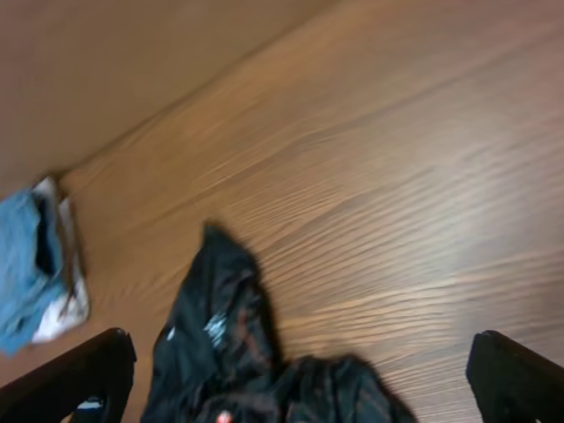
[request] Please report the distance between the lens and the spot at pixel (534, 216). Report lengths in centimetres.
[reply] Maybe 37cm.
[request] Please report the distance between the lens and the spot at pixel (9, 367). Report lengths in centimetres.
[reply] Maybe 83cm.
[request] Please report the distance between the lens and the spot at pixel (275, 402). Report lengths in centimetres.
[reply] Maybe 46cm.
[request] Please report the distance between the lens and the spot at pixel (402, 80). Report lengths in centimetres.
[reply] Maybe 44cm.
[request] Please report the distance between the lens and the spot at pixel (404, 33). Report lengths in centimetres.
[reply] Maybe 45cm.
